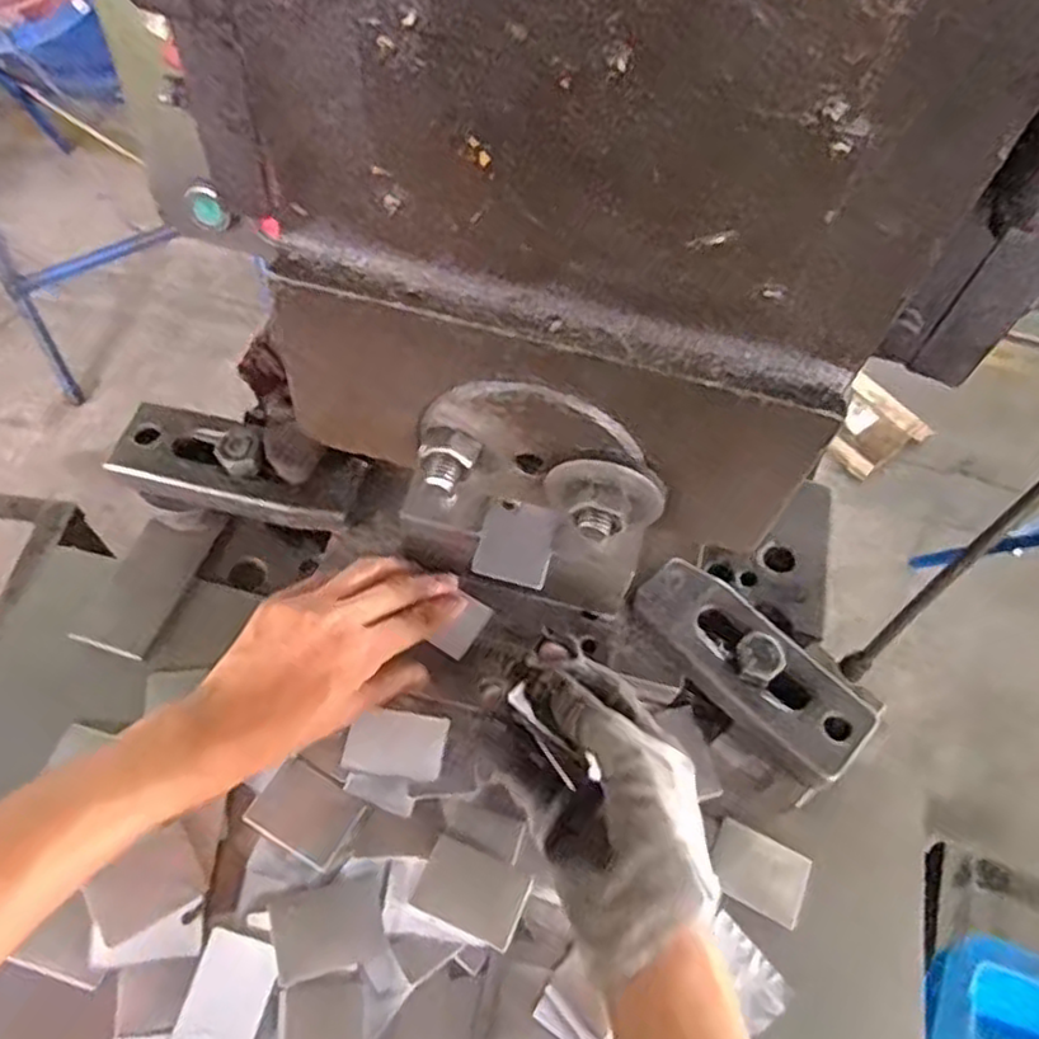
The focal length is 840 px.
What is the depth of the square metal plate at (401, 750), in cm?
42.1
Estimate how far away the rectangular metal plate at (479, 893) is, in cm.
38.9
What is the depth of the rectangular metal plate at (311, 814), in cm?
40.1
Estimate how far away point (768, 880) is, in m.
0.413
